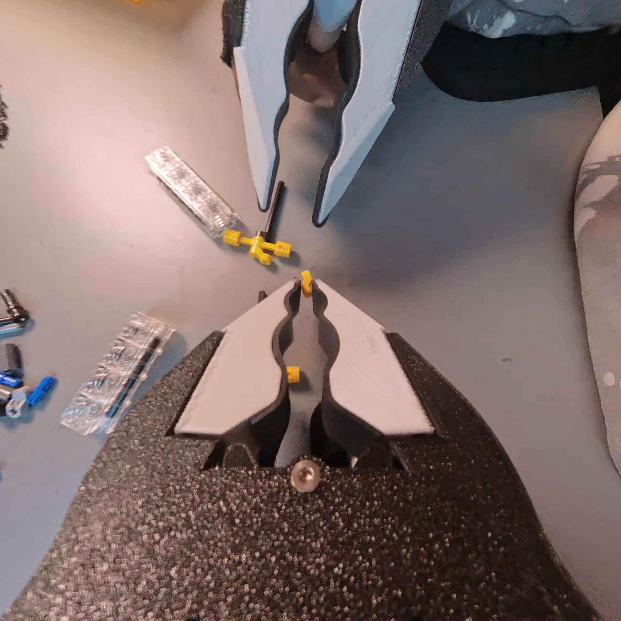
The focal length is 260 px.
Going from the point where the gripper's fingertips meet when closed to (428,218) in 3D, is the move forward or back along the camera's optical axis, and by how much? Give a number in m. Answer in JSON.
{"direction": "forward", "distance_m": 0.036}

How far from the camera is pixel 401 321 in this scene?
17.0 cm

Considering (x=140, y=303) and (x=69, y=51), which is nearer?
(x=140, y=303)

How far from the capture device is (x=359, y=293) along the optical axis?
17.4 cm

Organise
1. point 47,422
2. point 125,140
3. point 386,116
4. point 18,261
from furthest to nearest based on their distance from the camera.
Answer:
point 125,140, point 18,261, point 47,422, point 386,116

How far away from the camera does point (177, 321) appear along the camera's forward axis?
0.544 feet

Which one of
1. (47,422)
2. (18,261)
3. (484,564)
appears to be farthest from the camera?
(18,261)

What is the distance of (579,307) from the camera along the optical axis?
176 millimetres

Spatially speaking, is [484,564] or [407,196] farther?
[407,196]

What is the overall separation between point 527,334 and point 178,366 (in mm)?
204

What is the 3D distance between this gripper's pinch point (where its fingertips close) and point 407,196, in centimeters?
10.7

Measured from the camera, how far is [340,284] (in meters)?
0.175

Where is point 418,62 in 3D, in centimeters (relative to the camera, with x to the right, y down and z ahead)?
(4.8, -11.1, 11.6)

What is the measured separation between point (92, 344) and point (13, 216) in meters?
0.110

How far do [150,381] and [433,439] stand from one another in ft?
0.516

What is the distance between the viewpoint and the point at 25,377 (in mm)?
154

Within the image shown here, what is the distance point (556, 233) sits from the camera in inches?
7.40

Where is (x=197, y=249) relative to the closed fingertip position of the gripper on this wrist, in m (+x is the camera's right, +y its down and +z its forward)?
(-0.077, -0.027, 0.024)

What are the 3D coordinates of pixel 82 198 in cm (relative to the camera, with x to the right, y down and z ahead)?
(-15.9, -7.8, 18.2)

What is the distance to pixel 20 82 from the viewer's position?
0.202 meters

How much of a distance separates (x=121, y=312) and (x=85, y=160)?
0.121 meters

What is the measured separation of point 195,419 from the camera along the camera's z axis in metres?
0.067

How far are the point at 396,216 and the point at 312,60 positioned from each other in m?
0.109

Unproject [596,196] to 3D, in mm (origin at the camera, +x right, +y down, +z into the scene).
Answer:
(200, -80, 182)

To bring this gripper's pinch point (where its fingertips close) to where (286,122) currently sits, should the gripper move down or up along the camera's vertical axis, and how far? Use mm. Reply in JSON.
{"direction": "up", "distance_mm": 132}

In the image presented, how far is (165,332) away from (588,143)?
344mm
